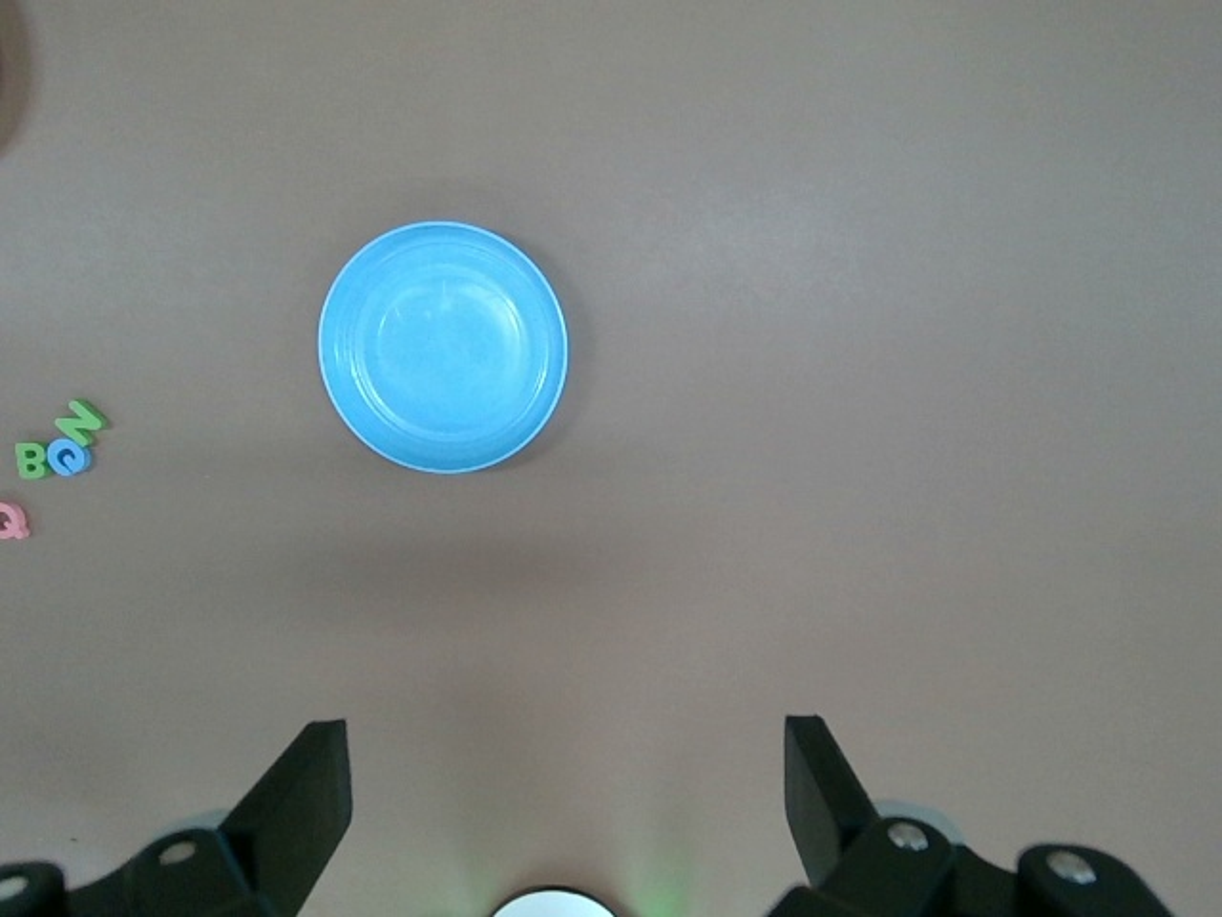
the blue plate physical width: 196 millimetres
the blue plate depth value: 605 millimetres
